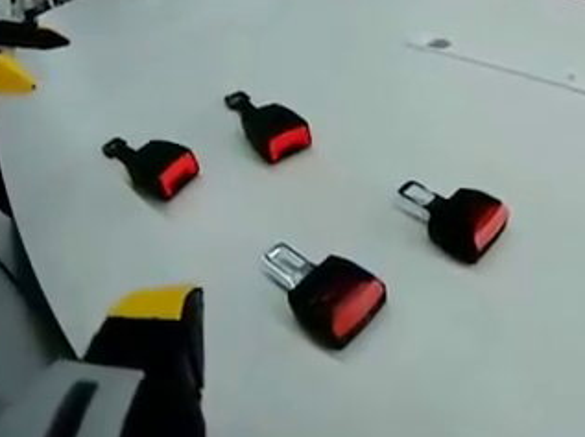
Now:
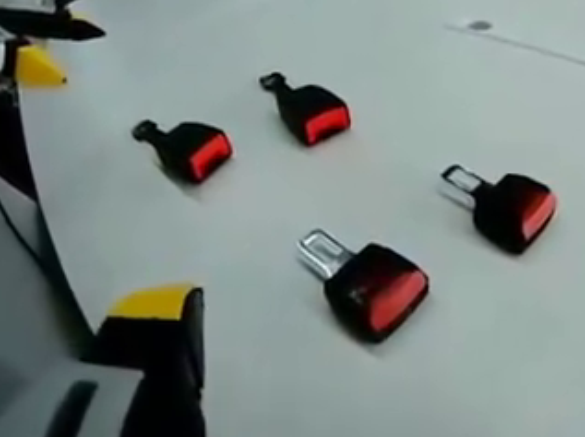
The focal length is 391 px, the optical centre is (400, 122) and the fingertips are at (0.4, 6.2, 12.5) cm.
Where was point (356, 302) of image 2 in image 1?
[319, 311]
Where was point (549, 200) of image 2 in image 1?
[500, 212]
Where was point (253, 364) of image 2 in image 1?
[224, 370]
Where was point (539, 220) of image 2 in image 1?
[491, 231]
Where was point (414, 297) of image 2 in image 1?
[372, 306]
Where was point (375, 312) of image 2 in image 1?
[336, 320]
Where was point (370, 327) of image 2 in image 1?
[332, 334]
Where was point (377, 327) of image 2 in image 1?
[338, 334]
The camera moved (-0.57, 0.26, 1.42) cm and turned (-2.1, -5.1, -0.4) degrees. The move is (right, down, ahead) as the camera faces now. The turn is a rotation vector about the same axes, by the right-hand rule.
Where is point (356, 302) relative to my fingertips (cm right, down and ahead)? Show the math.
Same point in image 1: (319, 311)
Lens distortion: too large to triangulate
Depth: about 19.9 cm
Right of the camera: about -2.4 cm
Down from the camera: about 10.0 cm
Offset = (right, down, depth) - fingertips = (-2.4, 10.0, 19.9) - (0.4, 6.2, 12.5) = (-2.8, 3.8, 7.4) cm
Between the fingers? no
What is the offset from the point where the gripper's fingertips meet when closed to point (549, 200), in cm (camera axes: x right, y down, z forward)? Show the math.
Same point in image 1: (500, 212)
Lens distortion: too large to triangulate
Depth: about 25.8 cm
Right of the camera: about 10.5 cm
Down from the camera: about 5.5 cm
Offset = (right, down, depth) - fingertips = (10.5, 5.5, 25.8) - (0.4, 6.2, 12.5) = (10.1, -0.7, 13.3) cm
Between the fingers? no
